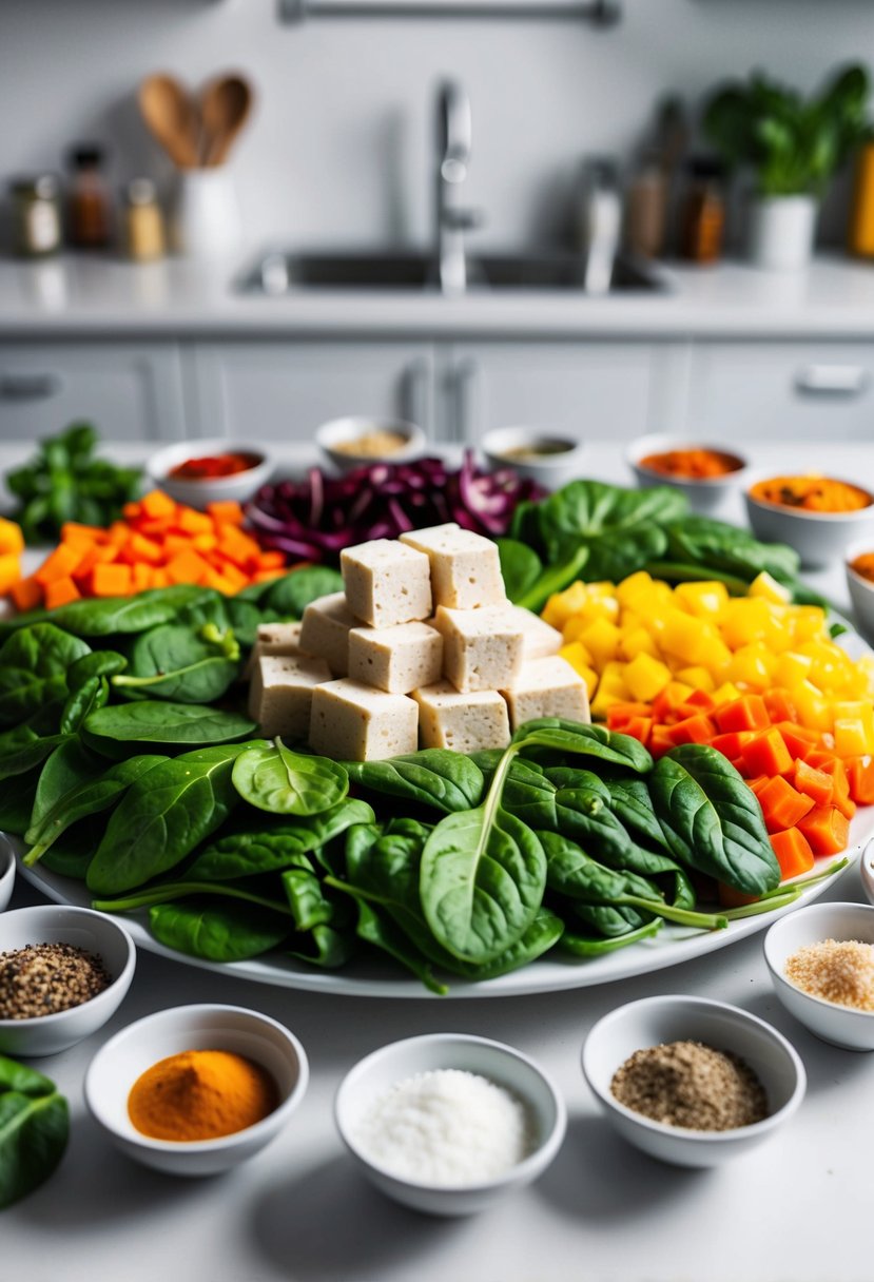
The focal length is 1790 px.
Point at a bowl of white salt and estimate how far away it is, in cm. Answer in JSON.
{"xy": [450, 1121], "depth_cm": 64.7}
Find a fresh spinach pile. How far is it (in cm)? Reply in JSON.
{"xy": [630, 542], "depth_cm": 99.2}
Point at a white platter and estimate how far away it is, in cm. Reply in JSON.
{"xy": [506, 986], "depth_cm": 70.0}
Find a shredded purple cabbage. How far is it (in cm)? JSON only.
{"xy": [385, 504], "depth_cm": 109.4}
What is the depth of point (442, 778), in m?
0.76
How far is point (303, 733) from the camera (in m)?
0.83
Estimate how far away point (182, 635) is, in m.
0.87
